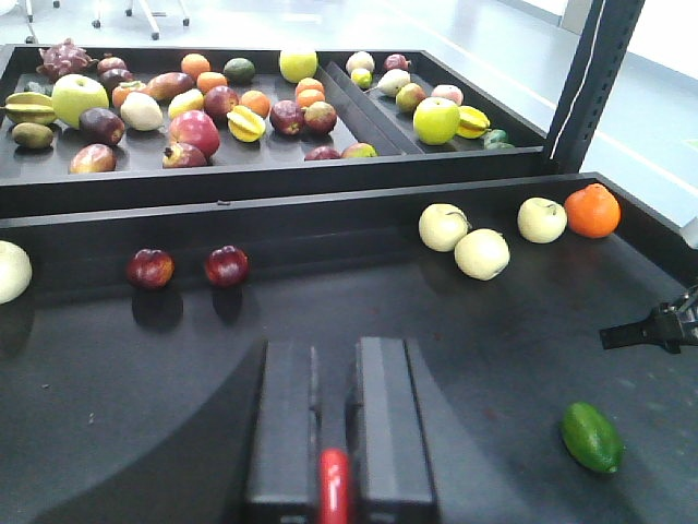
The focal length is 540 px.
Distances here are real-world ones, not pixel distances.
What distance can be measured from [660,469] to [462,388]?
0.228 m

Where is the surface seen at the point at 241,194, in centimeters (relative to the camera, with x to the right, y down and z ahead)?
(-16.7, -7.8, 96.0)

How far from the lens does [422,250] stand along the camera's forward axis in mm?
922

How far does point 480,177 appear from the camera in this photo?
1.110 m

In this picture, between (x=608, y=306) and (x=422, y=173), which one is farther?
(x=422, y=173)

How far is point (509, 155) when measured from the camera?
1.103 meters

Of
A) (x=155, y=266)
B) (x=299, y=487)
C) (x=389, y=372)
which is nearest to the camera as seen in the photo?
(x=299, y=487)

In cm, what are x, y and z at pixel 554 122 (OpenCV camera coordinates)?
(43.4, -22.8, 106.6)

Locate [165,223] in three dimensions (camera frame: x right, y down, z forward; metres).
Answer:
(-0.260, -0.023, 0.823)

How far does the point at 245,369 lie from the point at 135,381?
0.602 m

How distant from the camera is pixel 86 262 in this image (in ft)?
2.654

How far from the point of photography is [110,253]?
822mm

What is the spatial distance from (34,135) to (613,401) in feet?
3.536

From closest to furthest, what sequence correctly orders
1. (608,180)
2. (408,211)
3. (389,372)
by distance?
1. (389,372)
2. (408,211)
3. (608,180)

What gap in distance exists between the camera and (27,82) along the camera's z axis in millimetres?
1328

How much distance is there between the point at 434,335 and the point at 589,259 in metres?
0.372

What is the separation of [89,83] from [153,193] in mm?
387

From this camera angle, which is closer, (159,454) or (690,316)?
(159,454)

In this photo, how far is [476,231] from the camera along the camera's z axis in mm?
850

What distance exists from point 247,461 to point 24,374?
67.1 cm

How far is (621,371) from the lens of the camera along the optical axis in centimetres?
72.6

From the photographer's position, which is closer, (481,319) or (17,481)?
(17,481)

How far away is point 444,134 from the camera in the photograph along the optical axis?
1.235m
